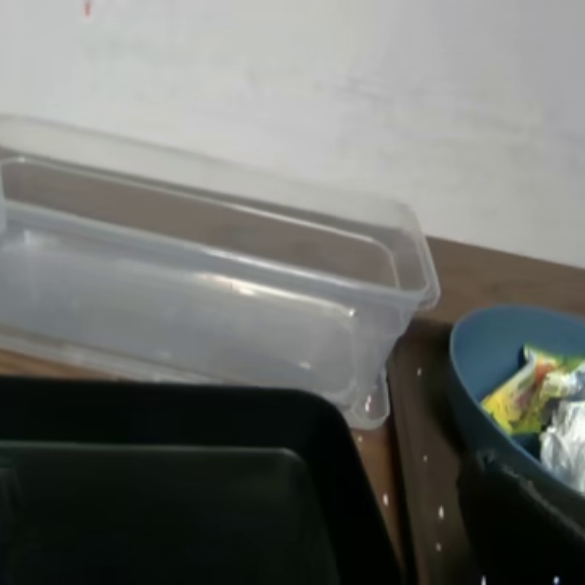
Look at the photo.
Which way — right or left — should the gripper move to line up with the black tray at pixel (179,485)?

Left.

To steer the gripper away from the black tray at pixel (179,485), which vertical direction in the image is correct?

Up.

